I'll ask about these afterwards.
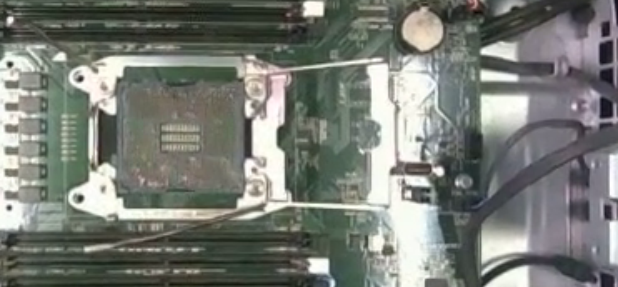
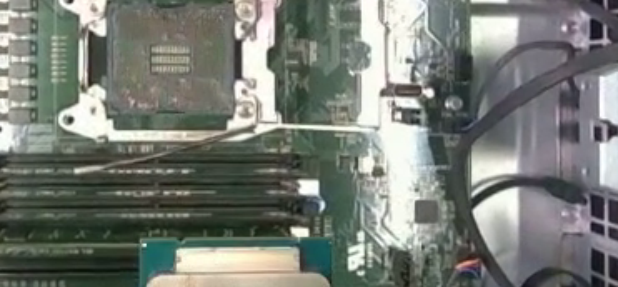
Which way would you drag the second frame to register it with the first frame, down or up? down
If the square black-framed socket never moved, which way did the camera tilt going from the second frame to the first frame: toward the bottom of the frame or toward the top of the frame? toward the top of the frame
